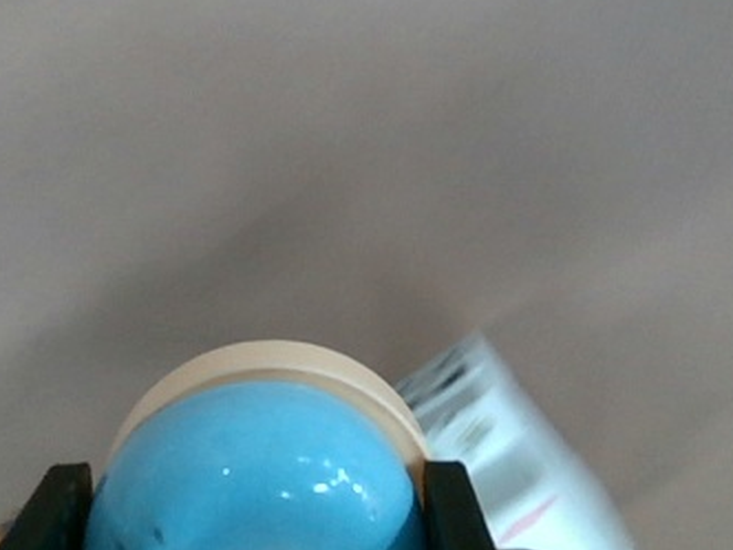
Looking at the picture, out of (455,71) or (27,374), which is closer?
(455,71)

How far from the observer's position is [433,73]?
0.790 feet

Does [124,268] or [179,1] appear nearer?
[179,1]

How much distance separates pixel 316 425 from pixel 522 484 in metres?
0.102

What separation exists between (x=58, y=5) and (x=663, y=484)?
0.241 meters

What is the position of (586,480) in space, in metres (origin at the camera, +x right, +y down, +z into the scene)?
(0.071, 0.066, 0.291)

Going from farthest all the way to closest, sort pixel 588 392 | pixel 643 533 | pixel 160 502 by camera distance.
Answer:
pixel 643 533, pixel 588 392, pixel 160 502

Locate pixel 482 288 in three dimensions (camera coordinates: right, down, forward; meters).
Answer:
(0.035, 0.003, 0.266)

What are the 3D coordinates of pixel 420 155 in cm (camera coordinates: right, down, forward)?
(1.5, -3.5, 24.9)

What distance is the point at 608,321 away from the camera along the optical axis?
271mm

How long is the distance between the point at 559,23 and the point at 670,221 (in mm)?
69

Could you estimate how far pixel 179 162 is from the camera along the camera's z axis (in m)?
0.247

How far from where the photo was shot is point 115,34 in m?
0.233

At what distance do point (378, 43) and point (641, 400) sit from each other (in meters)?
0.141

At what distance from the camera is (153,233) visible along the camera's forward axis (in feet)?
0.835

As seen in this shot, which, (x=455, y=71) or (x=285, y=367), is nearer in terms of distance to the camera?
(x=285, y=367)

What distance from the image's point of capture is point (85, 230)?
0.832 feet

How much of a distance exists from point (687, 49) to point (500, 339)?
0.333 feet

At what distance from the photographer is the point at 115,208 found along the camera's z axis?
0.251 meters

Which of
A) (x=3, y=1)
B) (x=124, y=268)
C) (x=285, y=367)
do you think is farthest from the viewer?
(x=124, y=268)

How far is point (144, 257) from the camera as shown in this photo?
25.7cm

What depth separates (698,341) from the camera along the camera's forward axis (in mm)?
275

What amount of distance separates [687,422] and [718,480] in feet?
0.081
